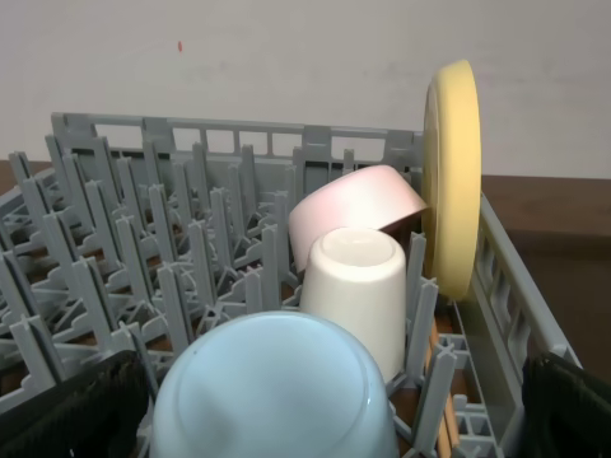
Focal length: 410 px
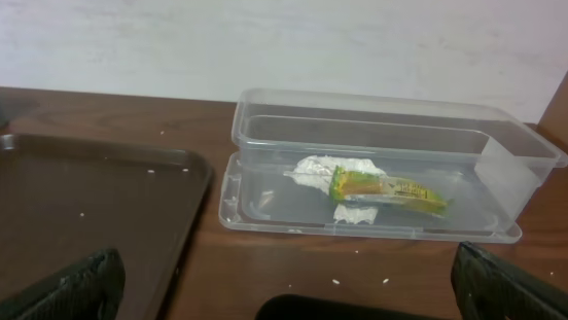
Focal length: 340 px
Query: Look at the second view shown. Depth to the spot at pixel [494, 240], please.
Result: About 36.1 cm
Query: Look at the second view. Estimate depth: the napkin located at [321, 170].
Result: About 34.4 cm
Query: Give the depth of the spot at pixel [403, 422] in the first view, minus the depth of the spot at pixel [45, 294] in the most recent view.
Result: 19.2 cm
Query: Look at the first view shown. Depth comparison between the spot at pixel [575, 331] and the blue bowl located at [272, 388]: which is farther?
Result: The spot at pixel [575, 331]
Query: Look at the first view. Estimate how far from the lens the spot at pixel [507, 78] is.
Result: About 53.6 cm
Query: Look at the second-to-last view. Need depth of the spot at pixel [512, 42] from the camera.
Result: About 51.5 cm
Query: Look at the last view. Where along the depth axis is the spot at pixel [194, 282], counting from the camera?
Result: About 28.3 cm
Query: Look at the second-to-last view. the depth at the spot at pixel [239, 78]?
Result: About 56.6 cm
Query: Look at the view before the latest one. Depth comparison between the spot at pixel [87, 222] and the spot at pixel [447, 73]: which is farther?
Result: The spot at pixel [87, 222]
